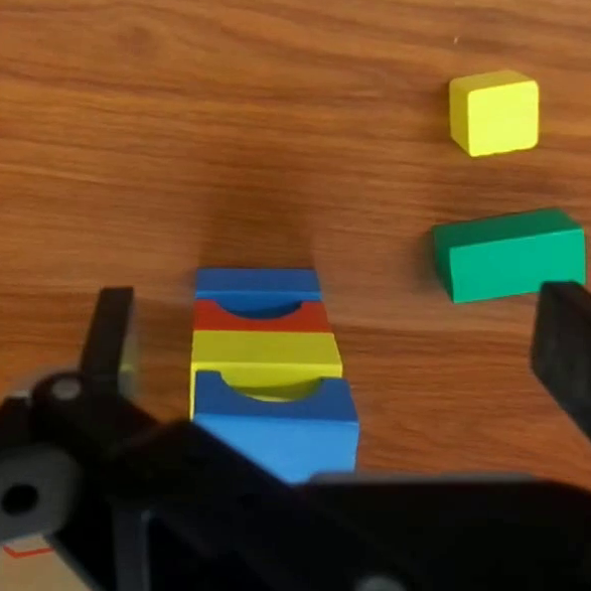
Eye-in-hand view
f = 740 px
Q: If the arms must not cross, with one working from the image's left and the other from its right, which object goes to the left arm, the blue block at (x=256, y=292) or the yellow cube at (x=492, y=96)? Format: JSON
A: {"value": "the blue block"}
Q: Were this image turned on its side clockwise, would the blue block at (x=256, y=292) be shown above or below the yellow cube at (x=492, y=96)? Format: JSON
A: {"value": "above"}
